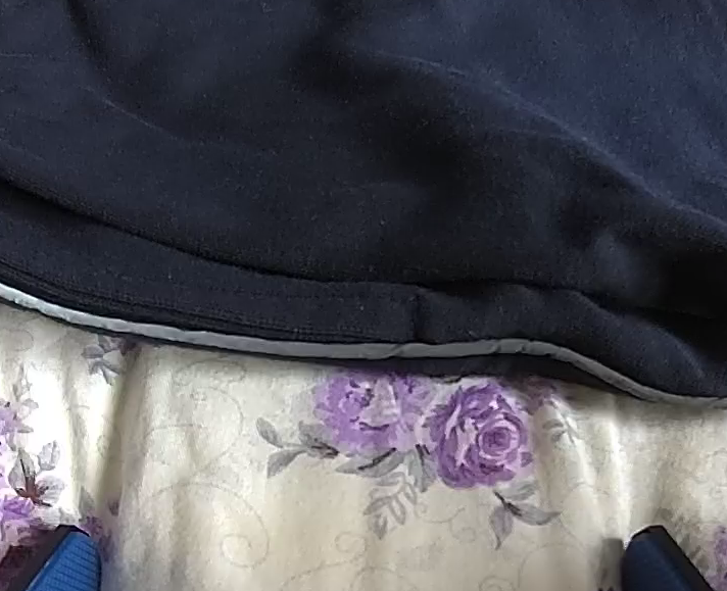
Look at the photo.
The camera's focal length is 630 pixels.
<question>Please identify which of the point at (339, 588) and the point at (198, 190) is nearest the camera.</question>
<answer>Between the point at (198, 190) and the point at (339, 588), the nearer to the camera turns out to be the point at (339, 588).</answer>
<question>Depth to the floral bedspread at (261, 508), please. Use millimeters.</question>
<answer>The floral bedspread at (261, 508) has a depth from the camera of 99 mm.</answer>
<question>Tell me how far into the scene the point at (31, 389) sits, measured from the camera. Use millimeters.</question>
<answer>The distance from the camera to the point at (31, 389) comes out to 115 mm.</answer>
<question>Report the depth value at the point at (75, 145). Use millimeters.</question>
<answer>The distance from the camera to the point at (75, 145) is 122 mm.</answer>
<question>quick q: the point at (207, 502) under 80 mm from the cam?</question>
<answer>no</answer>
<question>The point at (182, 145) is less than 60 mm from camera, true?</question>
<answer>no</answer>
